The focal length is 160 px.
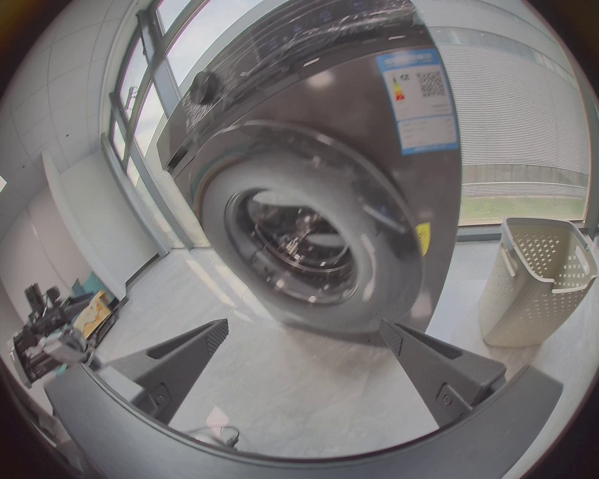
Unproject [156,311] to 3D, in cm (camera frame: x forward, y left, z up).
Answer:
(118.7, 141.2, -70.6)

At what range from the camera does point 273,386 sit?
47.1 cm

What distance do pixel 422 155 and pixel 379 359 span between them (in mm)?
596

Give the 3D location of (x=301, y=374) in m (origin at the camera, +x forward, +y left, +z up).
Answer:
(0.486, -0.005, -0.493)

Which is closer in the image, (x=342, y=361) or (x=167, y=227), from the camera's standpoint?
(x=342, y=361)

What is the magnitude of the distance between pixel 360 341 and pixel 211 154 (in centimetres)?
66.3

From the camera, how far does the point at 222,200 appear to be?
1.062 ft

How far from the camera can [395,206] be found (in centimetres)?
18.7

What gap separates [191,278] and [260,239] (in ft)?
4.922

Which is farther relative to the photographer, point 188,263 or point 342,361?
point 188,263

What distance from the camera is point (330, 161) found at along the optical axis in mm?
191

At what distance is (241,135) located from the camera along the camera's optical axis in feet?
0.686

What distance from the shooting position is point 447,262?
194mm

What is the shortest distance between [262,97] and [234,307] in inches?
40.10

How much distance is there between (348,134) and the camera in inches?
6.26

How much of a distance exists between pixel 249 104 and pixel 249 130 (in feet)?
0.119

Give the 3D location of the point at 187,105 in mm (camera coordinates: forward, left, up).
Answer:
(202, 201, 240)

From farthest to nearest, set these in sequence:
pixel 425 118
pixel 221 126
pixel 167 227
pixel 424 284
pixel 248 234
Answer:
1. pixel 167 227
2. pixel 248 234
3. pixel 424 284
4. pixel 221 126
5. pixel 425 118

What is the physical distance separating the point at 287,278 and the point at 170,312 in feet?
4.422

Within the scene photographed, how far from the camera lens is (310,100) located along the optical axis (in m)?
0.148

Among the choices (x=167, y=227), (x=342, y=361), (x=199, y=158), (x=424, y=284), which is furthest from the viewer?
(x=167, y=227)

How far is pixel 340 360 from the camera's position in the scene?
0.486 meters

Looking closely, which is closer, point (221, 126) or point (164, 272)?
point (221, 126)
